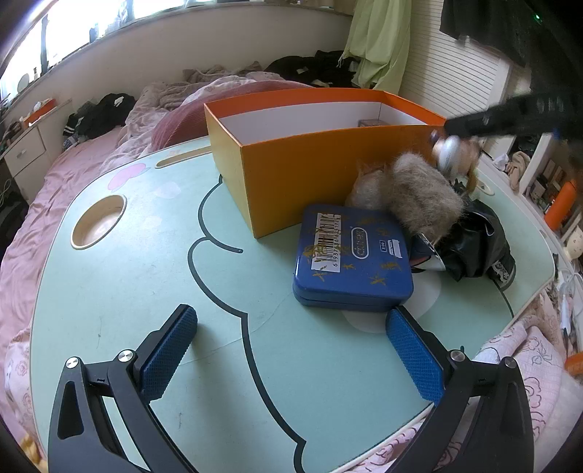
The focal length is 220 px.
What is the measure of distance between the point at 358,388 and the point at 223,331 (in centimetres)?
7.5

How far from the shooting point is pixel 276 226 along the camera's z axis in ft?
0.49

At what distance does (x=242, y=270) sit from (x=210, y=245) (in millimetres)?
31

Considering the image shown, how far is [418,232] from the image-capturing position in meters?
0.12

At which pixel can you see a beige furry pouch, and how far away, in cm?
(419,193), 11.0 cm

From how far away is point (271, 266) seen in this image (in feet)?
0.45

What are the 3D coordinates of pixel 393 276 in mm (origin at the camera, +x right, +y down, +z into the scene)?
(54, 17, 107)

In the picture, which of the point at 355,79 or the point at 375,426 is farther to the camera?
the point at 355,79

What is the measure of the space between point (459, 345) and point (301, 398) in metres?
0.10

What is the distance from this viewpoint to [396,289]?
0.337 feet

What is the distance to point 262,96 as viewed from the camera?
192 millimetres

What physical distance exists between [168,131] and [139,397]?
13.86 inches

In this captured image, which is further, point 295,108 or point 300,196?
point 295,108

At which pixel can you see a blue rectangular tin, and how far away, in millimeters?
[353, 258], 114 millimeters

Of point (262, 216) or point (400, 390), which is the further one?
point (262, 216)

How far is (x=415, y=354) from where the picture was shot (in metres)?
0.07

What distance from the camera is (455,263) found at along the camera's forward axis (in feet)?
0.37

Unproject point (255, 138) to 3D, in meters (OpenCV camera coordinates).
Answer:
(-0.036, -0.112, 0.216)

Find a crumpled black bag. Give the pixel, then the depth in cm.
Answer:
(474, 244), 10.1 cm

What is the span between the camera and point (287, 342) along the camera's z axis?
10.6 cm
